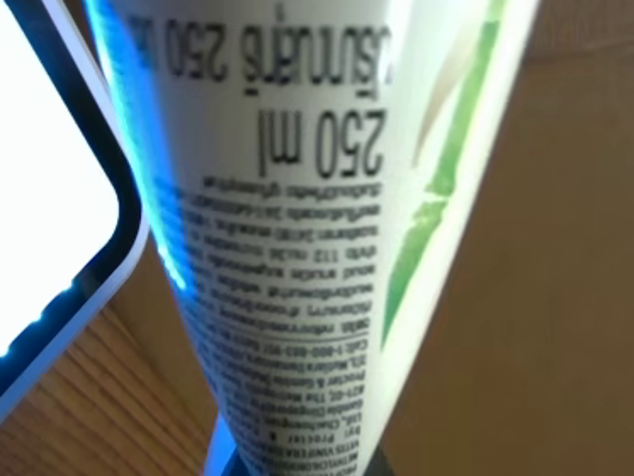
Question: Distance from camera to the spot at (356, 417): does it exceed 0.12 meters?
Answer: nope

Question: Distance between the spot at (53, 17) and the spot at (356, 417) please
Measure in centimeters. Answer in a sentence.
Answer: The real-world distance between the spot at (53, 17) and the spot at (356, 417) is approximately 9.8 centimeters.

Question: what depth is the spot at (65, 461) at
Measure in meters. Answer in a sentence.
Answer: In camera coordinates, the spot at (65, 461) has a depth of 0.221 meters.

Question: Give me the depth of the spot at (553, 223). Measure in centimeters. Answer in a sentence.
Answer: The spot at (553, 223) has a depth from the camera of 21.8 centimeters.

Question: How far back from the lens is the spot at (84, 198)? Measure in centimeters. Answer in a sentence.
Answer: The spot at (84, 198) has a depth from the camera of 12.1 centimeters.

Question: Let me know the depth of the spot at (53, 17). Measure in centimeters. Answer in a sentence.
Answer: Along the camera's viewing axis, the spot at (53, 17) is 10.9 centimeters out.

